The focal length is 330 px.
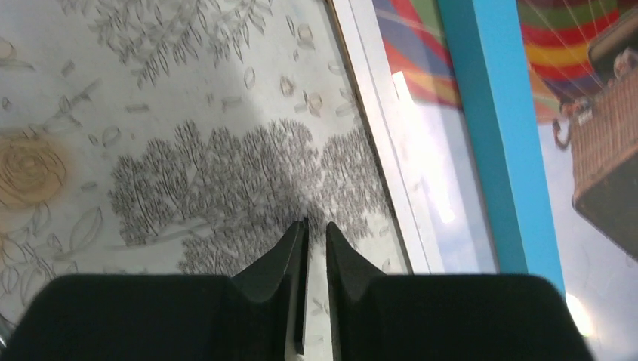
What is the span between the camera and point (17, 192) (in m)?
0.124

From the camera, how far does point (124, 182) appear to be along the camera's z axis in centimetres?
13.2

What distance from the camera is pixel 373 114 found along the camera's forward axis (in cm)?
14.7

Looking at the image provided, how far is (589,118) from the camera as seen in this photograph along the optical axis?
173 mm

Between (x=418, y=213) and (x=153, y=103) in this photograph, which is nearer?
(x=153, y=103)

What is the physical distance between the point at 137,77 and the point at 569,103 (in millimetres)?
207

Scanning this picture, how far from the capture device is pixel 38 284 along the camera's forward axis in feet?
0.432

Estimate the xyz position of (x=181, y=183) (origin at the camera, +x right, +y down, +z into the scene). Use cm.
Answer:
(-5.8, 0.1, 13.7)

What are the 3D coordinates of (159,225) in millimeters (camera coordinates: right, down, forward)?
(-68, 19, 138)

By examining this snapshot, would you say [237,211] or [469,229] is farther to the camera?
[469,229]

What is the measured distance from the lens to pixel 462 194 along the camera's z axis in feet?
0.537

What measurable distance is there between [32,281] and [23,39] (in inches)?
3.67

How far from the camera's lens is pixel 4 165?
12.2 cm

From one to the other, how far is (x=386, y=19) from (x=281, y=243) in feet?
0.346

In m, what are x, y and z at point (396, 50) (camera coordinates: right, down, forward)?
(0.034, -0.057, 0.144)

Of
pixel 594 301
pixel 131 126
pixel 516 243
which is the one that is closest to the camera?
pixel 131 126

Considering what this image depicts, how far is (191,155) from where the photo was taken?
0.446 ft

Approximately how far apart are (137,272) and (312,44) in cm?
12.4

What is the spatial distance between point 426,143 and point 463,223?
4.8 cm

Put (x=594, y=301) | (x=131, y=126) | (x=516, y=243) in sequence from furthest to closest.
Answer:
(x=594, y=301), (x=516, y=243), (x=131, y=126)

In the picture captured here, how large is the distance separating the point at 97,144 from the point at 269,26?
0.274 feet

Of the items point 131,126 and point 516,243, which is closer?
point 131,126

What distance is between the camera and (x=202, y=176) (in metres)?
0.138
